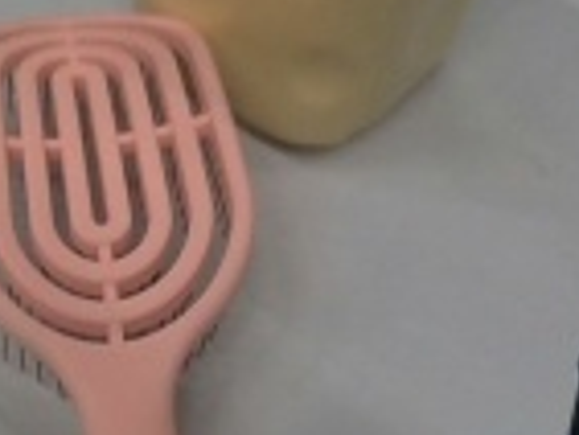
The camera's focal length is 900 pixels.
Please tell me the depth of the brush at pixel (108, 211) as seen from the camera.
1. 2 inches
2. 8 inches
3. 4 inches
2. 8 inches

Which one is deeper in the image, pixel (182, 318) or pixel (572, 108)?
1. pixel (182, 318)
2. pixel (572, 108)
2. pixel (572, 108)

how far away is pixel (273, 400) from the camera in this shot
1. 4 inches
2. 9 inches
2. 9 inches

